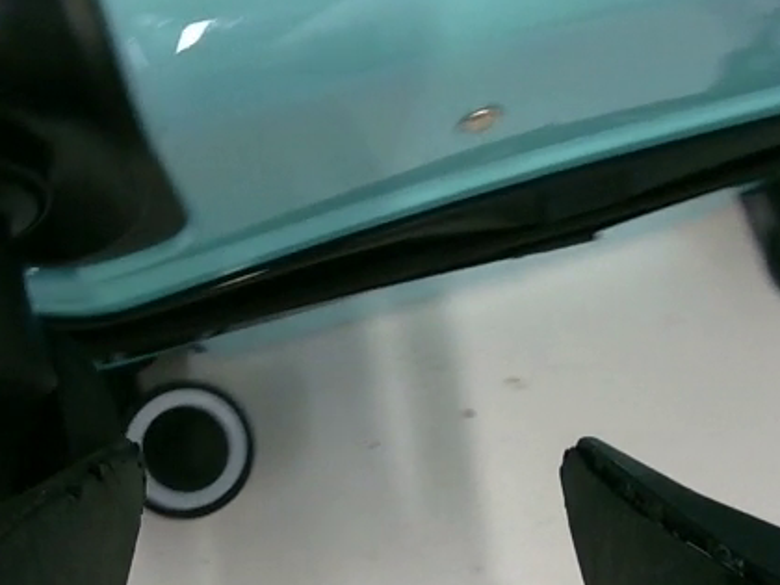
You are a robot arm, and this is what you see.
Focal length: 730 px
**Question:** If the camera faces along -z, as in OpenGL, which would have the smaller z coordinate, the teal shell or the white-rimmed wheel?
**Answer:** The white-rimmed wheel.

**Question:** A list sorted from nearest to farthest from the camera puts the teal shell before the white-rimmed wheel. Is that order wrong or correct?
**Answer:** Correct.

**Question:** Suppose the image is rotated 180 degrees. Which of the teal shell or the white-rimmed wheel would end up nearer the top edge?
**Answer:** The white-rimmed wheel.

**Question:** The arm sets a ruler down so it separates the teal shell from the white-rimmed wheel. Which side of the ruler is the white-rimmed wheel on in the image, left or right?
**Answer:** Left.

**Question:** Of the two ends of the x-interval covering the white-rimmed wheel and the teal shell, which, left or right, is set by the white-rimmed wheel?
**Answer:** Left.

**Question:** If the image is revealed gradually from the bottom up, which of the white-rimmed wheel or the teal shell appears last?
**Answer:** The teal shell.

